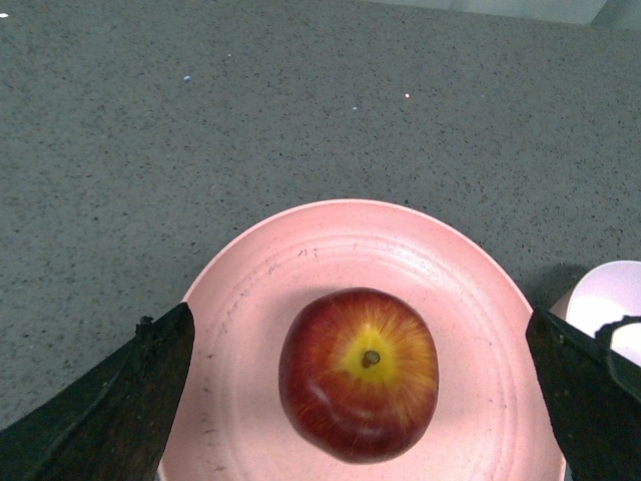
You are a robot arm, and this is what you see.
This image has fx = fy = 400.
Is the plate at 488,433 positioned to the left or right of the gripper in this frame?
right
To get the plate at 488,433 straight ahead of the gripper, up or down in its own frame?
down
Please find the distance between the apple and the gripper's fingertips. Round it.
approximately 0.08 meters
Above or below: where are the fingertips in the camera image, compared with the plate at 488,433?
above
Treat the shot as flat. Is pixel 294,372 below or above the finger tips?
below
